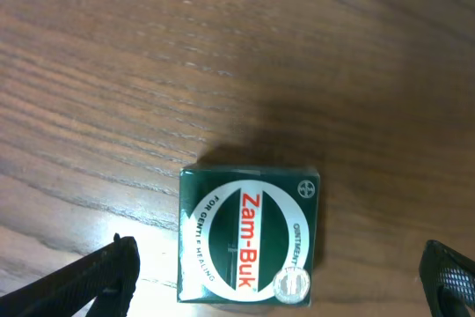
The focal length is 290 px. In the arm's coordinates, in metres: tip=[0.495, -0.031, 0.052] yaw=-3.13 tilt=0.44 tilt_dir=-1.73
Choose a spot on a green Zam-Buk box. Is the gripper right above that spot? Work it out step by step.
Green Zam-Buk box: pixel (249, 205)
Spot straight below the gripper: (273, 237)
Offset right in the image ≈ -0.010 m
Offset up in the image ≈ 0.014 m
Image right, in the arm's axes = (cos(yaw), sin(yaw)) = (cos(-3.13), sin(-3.13)) = (-1.000, -0.012)
Image up, in the arm's axes = (-sin(yaw), cos(yaw)) = (0.012, -1.000)
Move = offset right × image right + offset up × image up = -0.010 × (-1.000, -0.012) + 0.014 × (0.012, -1.000) = (0.010, -0.014) m
New position = tip + move = (0.495, -0.031) + (0.010, -0.014) = (0.505, -0.045) m
Distance to move = √(0.010² + (-0.014)²) = 0.017 m
Lined up (within 0.02 m)? 0.017 < 0.02, so yes
